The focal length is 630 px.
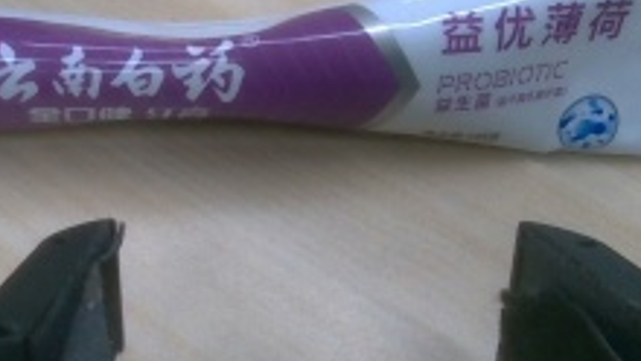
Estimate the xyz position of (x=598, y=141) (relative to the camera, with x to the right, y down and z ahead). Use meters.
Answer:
(0.059, -0.008, 0.143)

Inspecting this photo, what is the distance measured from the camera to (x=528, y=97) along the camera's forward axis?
0.440 ft

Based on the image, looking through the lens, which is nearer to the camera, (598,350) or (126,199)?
(598,350)

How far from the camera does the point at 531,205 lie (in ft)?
0.47

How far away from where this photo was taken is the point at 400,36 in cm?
12.2

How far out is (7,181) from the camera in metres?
0.14

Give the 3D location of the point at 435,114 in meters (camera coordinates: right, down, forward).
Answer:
(0.023, -0.013, 0.132)

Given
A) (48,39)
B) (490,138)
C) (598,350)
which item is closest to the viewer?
(598,350)

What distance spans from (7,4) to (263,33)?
86 millimetres

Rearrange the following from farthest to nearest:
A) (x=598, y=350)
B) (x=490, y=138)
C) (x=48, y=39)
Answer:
(x=490, y=138)
(x=48, y=39)
(x=598, y=350)

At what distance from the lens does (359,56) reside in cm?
12.2

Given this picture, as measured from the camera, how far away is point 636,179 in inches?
5.83

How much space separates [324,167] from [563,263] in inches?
2.68

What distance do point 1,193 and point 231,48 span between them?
6.4 centimetres

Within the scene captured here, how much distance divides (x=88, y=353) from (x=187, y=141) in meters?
0.07

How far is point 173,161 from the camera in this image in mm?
143

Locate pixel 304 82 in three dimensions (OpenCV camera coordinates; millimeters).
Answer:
(-3, -18, 122)

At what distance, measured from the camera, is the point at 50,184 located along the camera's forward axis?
0.14 m

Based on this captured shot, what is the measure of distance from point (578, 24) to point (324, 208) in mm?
61

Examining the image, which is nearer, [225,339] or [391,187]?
[225,339]

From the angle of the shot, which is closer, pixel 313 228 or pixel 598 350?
pixel 598 350

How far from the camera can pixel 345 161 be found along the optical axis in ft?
0.48

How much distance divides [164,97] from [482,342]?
3.08 inches
